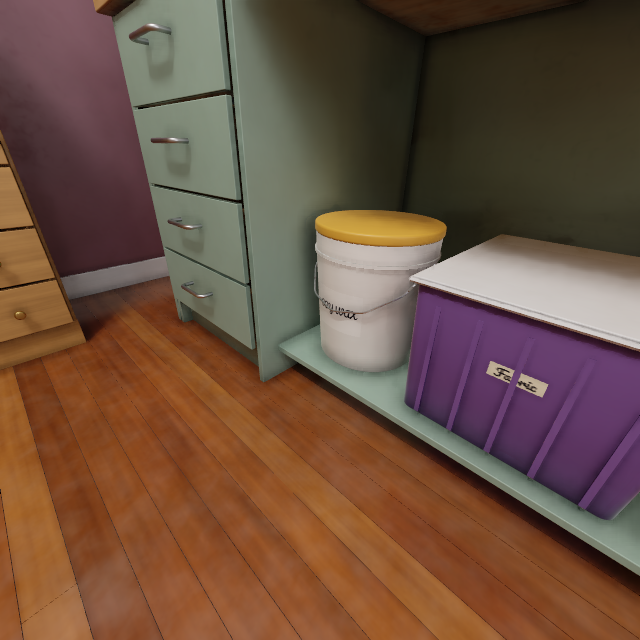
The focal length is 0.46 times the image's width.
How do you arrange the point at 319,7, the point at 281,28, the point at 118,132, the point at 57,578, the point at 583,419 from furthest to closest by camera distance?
1. the point at 118,132
2. the point at 319,7
3. the point at 281,28
4. the point at 57,578
5. the point at 583,419

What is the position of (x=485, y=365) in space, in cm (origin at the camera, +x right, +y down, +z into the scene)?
(23.7, 6.5, 44.6)

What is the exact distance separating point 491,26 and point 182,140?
2.325 ft

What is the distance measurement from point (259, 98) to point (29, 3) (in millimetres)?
948

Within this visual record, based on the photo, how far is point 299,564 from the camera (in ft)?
1.439

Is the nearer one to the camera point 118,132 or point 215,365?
point 215,365

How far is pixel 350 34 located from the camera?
0.609m

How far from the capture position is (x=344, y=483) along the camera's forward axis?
0.547 metres

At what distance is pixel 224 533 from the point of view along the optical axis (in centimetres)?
47.2

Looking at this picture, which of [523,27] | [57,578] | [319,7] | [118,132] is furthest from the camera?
[118,132]

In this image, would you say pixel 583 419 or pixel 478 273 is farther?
pixel 478 273

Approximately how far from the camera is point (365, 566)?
0.438m

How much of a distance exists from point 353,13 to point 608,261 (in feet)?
2.161

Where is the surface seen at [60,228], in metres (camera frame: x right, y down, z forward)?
(-0.906, -0.319, 1.089)

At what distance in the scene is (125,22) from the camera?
0.637m

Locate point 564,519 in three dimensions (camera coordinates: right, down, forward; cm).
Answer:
(32.3, 26.4, 41.2)

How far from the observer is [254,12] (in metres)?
0.472

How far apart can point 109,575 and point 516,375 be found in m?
0.613

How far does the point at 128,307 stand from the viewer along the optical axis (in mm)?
1128

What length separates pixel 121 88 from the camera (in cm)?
107.8

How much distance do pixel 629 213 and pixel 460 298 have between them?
50.5 centimetres

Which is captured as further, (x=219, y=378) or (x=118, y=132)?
(x=118, y=132)

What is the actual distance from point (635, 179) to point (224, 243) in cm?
82.6
